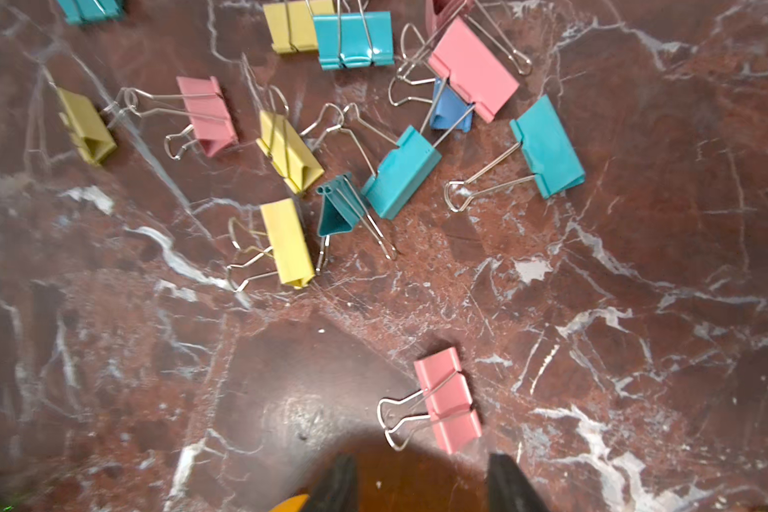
The fingertips will meet the blue binder clip near 553,163 after a gripper-frame move of 0.08 m to the right, 0.05 m up and 0.14 m forward.
Compared with the fingertips, the pink binder clip near 453,417 sits off to the side by 0.02 m to the right.
The forward offset of the pink binder clip near 453,417 from the gripper's fingertips along the approach axis is 0.09 m.
